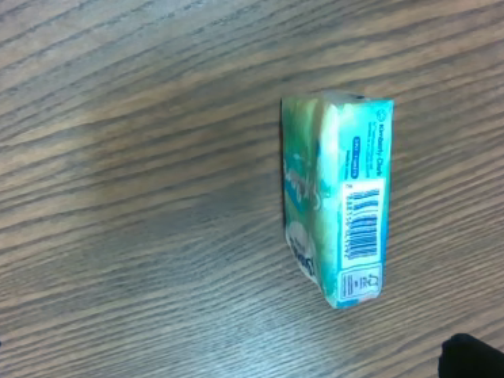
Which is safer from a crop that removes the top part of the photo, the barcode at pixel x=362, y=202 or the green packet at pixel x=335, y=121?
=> the barcode
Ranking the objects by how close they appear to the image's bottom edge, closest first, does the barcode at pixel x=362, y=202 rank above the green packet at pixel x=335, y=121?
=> yes
